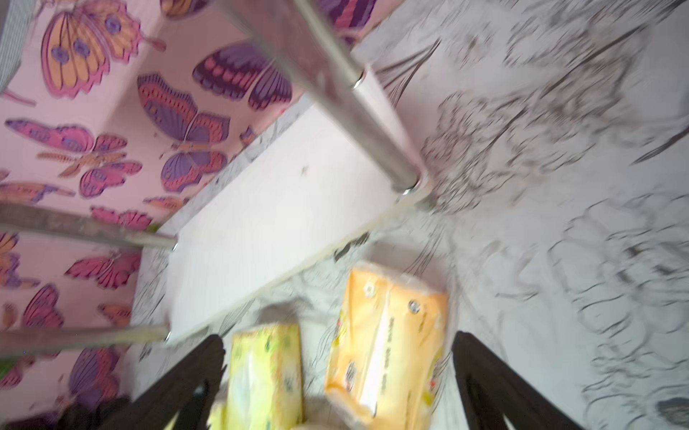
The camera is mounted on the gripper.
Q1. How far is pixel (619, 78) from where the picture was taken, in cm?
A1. Approx. 21.0 cm

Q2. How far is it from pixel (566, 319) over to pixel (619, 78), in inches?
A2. Approx. 7.9 in

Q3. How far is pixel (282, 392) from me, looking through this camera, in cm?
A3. Approx. 29.0 cm

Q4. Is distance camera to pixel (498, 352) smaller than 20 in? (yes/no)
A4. Yes

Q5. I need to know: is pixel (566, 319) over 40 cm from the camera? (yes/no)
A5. No

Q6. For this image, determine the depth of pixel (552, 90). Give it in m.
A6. Approx. 0.235 m

